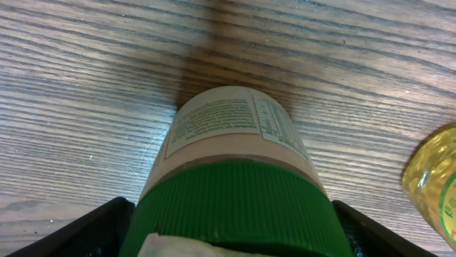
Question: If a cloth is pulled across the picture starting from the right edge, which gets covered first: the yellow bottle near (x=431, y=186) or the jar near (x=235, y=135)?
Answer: the yellow bottle

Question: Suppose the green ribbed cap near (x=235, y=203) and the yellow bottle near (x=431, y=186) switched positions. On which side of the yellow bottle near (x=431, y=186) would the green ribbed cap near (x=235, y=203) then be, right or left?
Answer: right

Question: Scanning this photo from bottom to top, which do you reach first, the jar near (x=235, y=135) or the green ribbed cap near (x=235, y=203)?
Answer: the green ribbed cap

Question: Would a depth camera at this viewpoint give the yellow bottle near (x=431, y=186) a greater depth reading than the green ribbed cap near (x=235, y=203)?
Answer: yes

